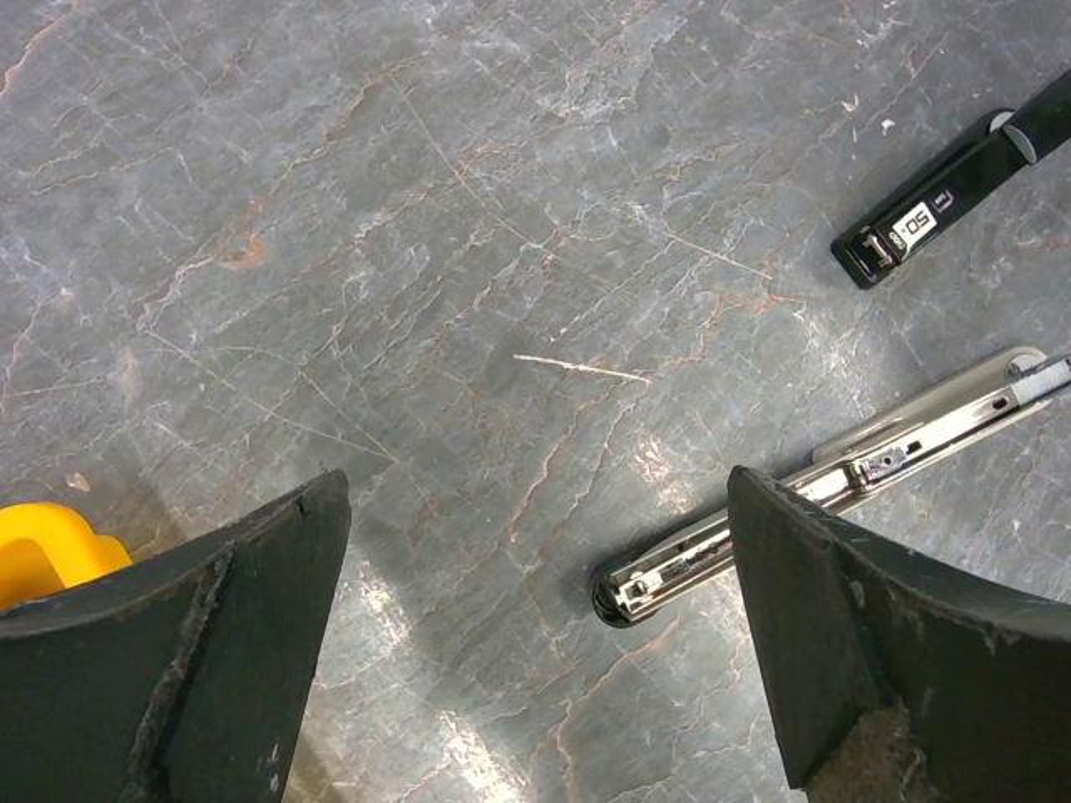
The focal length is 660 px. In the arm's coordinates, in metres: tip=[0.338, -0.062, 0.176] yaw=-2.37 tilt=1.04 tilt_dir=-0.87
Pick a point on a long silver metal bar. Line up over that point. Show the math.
Long silver metal bar: at (994, 393)
Going straight down, the gripper lands at: (495, 501)
Error right in the picture: about 0.251 m
Error up in the picture: about 0.053 m
Picture right, in the arm's axes = (cos(yaw), sin(yaw)) = (cos(-2.37), sin(-2.37)) = (-0.717, -0.697)
Picture up, in the arm's axes = (-sin(yaw), cos(yaw)) = (0.697, -0.717)
Move = error right * picture right + error up * picture up = 0.251 * (-0.717, -0.697) + 0.053 * (0.697, -0.717) = (-0.143, -0.213) m
Target = tip + move = (0.338, -0.062) + (-0.143, -0.213) = (0.195, -0.275) m
Length of the move = sqrt((-0.143)^2 + (-0.213)^2) = 0.257 m
Already lined up (within 0.02 m)? 0.257 >= 0.02, so no
